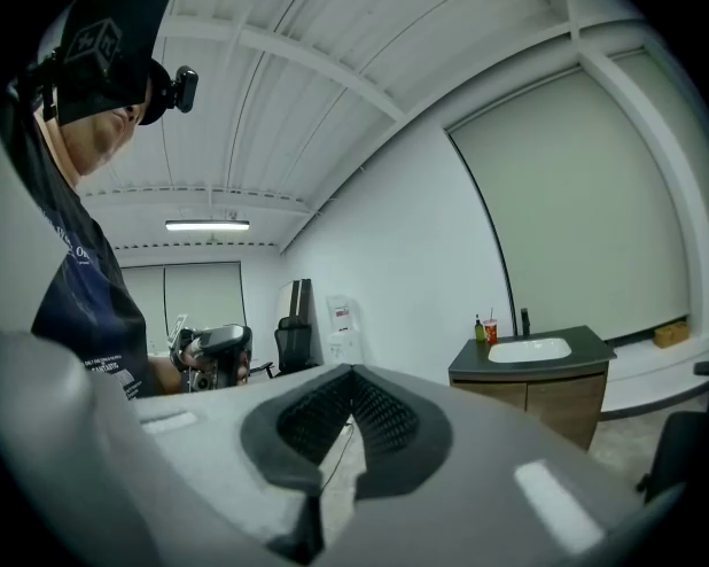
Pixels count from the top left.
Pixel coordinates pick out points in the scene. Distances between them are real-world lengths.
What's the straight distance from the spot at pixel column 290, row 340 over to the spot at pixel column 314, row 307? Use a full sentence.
As the crow flies, the spot at pixel column 290, row 340 to the spot at pixel column 314, row 307 is 87.1 centimetres.
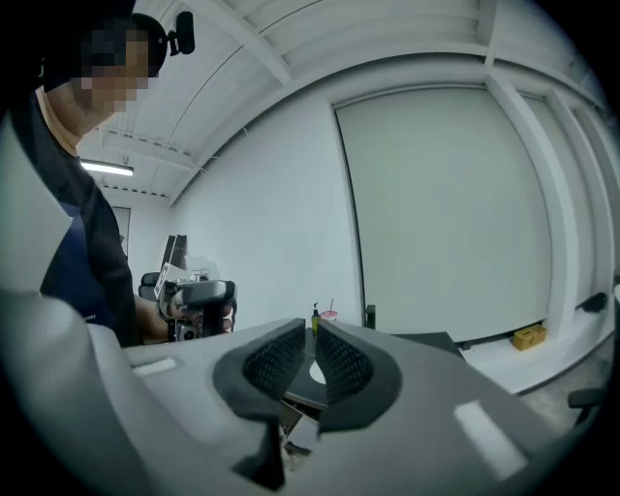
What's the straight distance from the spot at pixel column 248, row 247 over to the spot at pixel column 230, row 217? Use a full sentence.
As the crow flies, the spot at pixel column 248, row 247 to the spot at pixel column 230, row 217 is 43.1 centimetres.
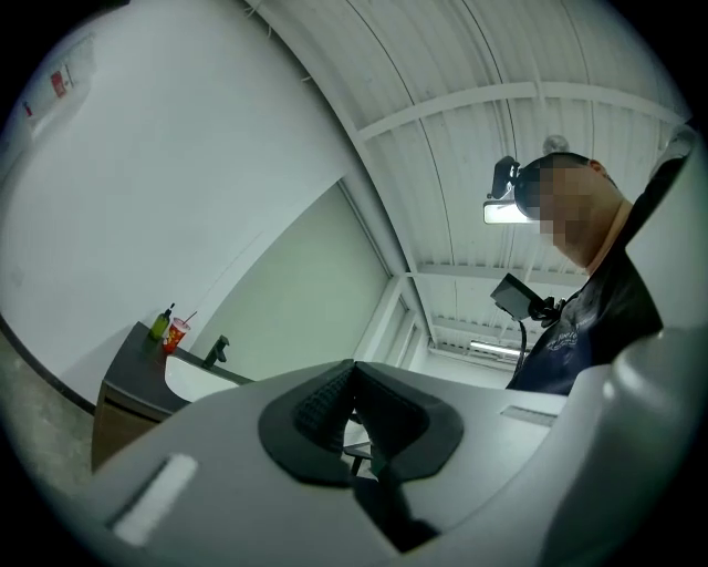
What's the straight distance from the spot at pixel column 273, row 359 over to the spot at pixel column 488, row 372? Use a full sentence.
As the crow flies, the spot at pixel column 273, row 359 to the spot at pixel column 488, row 372 is 466.7 centimetres.
